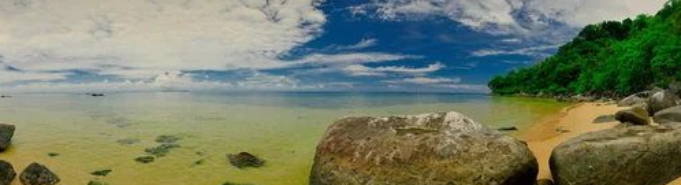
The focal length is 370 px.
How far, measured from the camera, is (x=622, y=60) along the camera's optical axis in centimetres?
4603

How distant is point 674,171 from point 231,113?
1396 inches

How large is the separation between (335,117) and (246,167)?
64.7ft

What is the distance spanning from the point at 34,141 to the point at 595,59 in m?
79.0

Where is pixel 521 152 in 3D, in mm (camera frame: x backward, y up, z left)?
(-6569, -1052, -3166)

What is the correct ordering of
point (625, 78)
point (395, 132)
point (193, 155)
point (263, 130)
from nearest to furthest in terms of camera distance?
point (395, 132)
point (193, 155)
point (263, 130)
point (625, 78)

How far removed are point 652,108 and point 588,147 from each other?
15.9 meters

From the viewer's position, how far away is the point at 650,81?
48.0 meters

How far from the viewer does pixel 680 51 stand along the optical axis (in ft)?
117

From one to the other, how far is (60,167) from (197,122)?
48.7ft

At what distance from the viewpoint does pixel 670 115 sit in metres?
12.8

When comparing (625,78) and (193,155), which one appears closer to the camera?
(193,155)

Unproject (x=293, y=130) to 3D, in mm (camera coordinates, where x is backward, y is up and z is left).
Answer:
(-21186, -2162, 2679)

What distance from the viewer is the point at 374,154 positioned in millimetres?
7021

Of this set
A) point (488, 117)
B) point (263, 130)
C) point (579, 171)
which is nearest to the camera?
point (579, 171)

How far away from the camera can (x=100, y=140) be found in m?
17.1

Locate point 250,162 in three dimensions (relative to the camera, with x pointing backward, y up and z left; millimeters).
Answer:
(-12069, -2242, 2889)

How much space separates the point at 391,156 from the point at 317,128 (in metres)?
15.8

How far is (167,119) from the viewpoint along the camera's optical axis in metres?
28.6

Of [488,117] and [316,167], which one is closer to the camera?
[316,167]

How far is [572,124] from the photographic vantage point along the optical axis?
63.9 feet

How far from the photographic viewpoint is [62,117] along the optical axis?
30.9 m

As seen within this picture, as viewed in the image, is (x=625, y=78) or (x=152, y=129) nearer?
(x=152, y=129)
